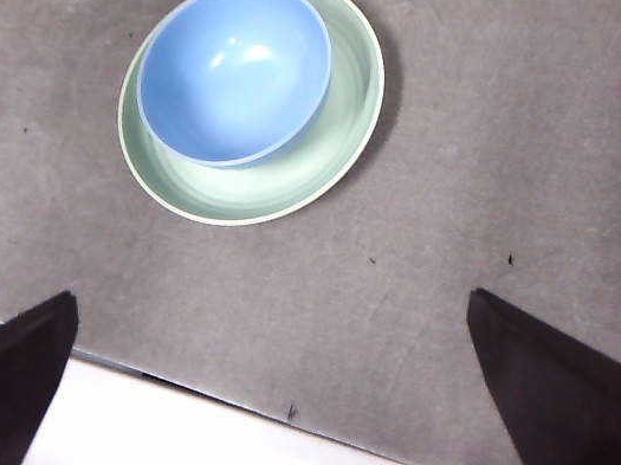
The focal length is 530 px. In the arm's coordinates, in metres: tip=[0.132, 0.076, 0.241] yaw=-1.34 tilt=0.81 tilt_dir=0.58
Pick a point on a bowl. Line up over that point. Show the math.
Bowl: at (234, 69)
Going straight down, the gripper lands at: (396, 360)
Error right in the image ≈ -0.108 m
Error up in the image ≈ 0.218 m
Image right, in the arm's axes = (cos(yaw), sin(yaw)) = (cos(-1.34), sin(-1.34)) = (0.229, -0.973)
Image up, in the arm's axes = (-sin(yaw), cos(yaw)) = (0.973, 0.229)
Move = error right × image right + error up × image up = -0.108 × (0.229, -0.973) + 0.218 × (0.973, 0.229) = (0.187, 0.155) m
New position = tip + move = (0.132, 0.076) + (0.187, 0.155) = (0.319, 0.231) m
Length of the move = √(0.187² + 0.155²) = 0.243 m
Lined up already (within 0.02 m)? 0.243 ≥ 0.02, so no
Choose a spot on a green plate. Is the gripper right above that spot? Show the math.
Green plate: at (260, 192)
Going straight down, the gripper lands at: (396, 360)
Error right in the image ≈ -0.084 m
Error up in the image ≈ 0.113 m
Image right, in the arm's axes = (cos(yaw), sin(yaw)) = (cos(-1.34), sin(-1.34)) = (0.229, -0.973)
Image up, in the arm's axes = (-sin(yaw), cos(yaw)) = (0.973, 0.229)
Move = error right × image right + error up × image up = -0.084 × (0.229, -0.973) + 0.113 × (0.973, 0.229) = (0.091, 0.108) m
New position = tip + move = (0.132, 0.076) + (0.091, 0.108) = (0.223, 0.184) m
Length of the move = √(0.091² + 0.108²) = 0.141 m
Lined up (within 0.02 m)? 0.141 ≥ 0.02, so no
